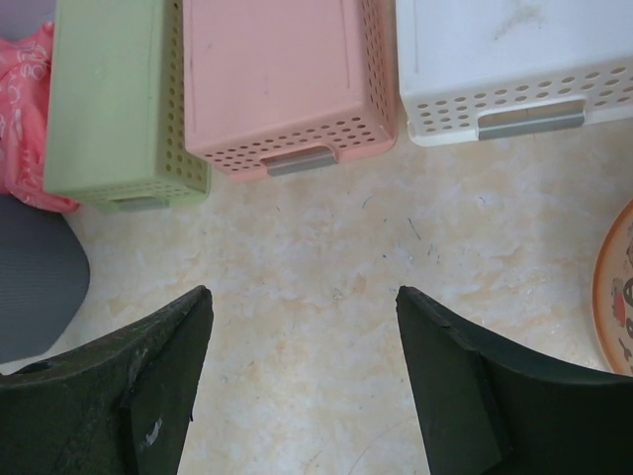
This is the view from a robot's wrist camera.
Prompt: Left or right: where is the pink box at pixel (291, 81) relative to the jaws?
Response: Left.

Prompt: The green basket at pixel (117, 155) left of the gripper?
Response: Yes.

Prompt: Along the viewing direction, how far away is the green basket?
Response: 43.2cm.

Prompt: Give me the range from the camera to the pink box.
Response: 34.6cm.

